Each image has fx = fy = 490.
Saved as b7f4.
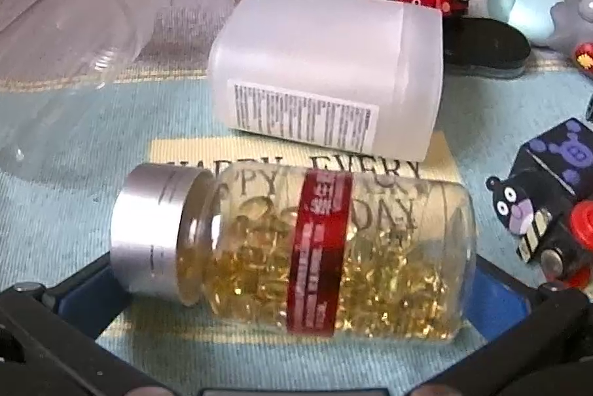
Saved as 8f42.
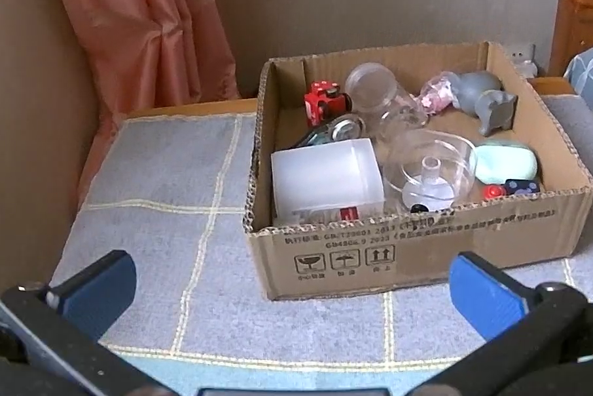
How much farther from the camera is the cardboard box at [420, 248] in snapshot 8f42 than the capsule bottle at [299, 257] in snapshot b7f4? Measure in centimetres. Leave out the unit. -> 21.0
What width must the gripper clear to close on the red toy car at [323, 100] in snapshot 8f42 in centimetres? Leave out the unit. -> 4.0
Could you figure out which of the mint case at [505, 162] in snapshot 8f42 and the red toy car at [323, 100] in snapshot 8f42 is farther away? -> red toy car
